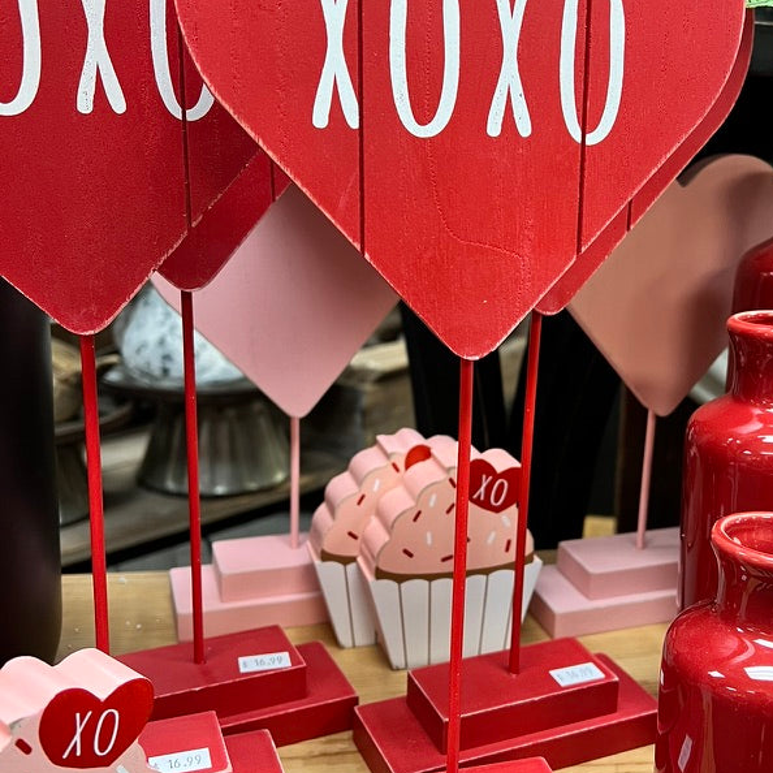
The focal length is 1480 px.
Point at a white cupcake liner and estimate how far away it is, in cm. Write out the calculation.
Position in the image: (432, 614)
Endpoints: (379, 629), (531, 597)
Span in pixels = √((531 - 379)² + (629 - 597)²) = 155 px
Real span ≈ 6.8 cm
Distance = focal length · real span / span in pixels = 1480 · 6.8 / 155 = 64.9 cm
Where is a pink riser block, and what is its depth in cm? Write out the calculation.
Position in the image: (595, 612)
Endpoints: (531, 604), (677, 612)
Span in pixels = √((677 - 531)² + (612 - 604)²) = 146 px
Real span ≈ 6.8 cm
Distance = focal length · real span / span in pixels = 1480 · 6.8 / 146 = 68.9 cm
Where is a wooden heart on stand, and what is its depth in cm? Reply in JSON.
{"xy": [458, 33], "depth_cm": 46.3}
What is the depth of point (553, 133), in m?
0.48
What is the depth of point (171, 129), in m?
0.47
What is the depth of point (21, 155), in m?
0.46
